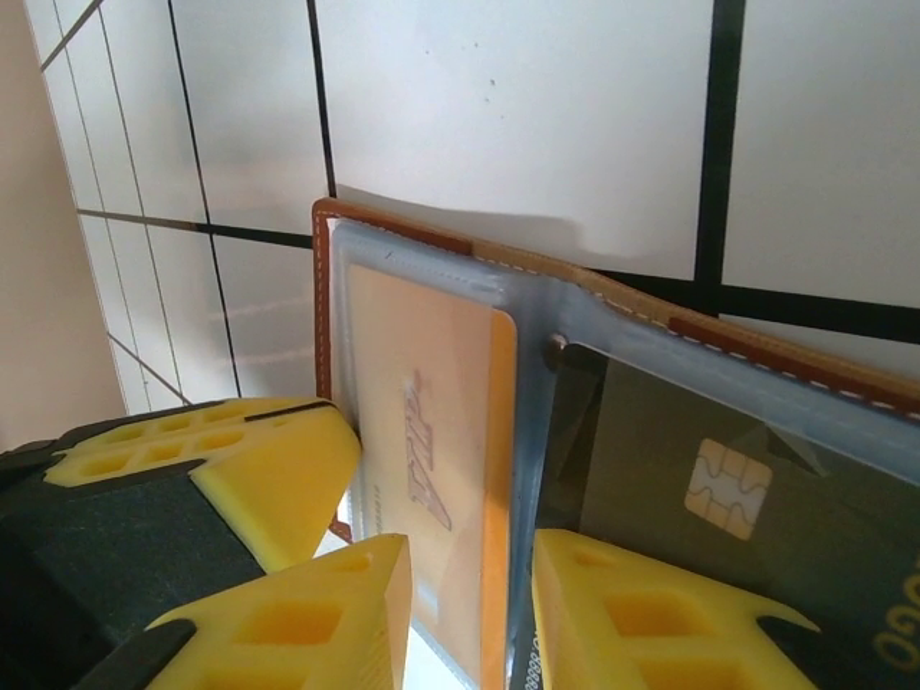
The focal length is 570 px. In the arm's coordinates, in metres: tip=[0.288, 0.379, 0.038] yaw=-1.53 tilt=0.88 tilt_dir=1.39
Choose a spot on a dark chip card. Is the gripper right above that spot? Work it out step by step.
Dark chip card: at (690, 475)
Going straight down, the gripper lands at: (512, 537)
Gap right in the image ≈ 0.029 m
Gap up in the image ≈ 0.023 m
Image right, in the arm's axes = (cos(yaw), sin(yaw)) = (cos(-1.53), sin(-1.53)) = (0.041, -0.999)
Image up, in the arm's axes = (-sin(yaw), cos(yaw)) = (0.999, 0.041)
Move = gap right × image right + gap up × image up = 0.029 × (0.041, -0.999) + 0.023 × (0.999, 0.041) = (0.024, -0.028) m
Target = tip + move = (0.288, 0.379) + (0.024, -0.028) = (0.312, 0.351) m
Length of the move = √(0.024² + (-0.028)²) = 0.037 m
Lined up (within 0.02 m)? 0.037 ≥ 0.02, so no
